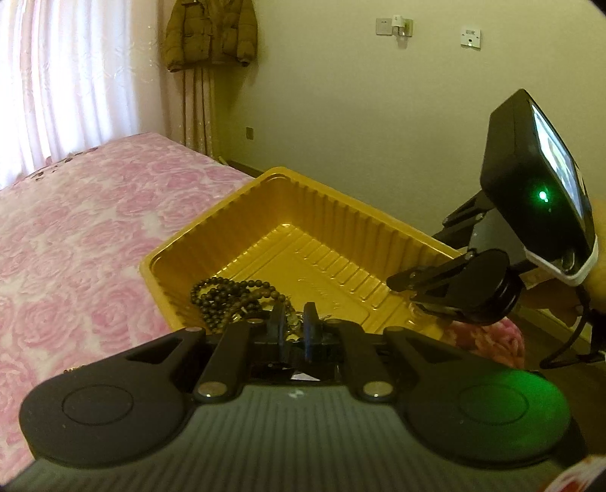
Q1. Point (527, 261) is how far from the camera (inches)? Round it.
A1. 4

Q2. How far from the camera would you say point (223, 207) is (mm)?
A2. 315

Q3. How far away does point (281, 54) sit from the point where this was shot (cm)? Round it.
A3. 142

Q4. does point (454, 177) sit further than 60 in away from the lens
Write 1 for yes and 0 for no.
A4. 0

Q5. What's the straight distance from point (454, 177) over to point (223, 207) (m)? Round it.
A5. 1.06

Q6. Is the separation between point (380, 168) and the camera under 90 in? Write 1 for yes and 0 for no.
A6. 1

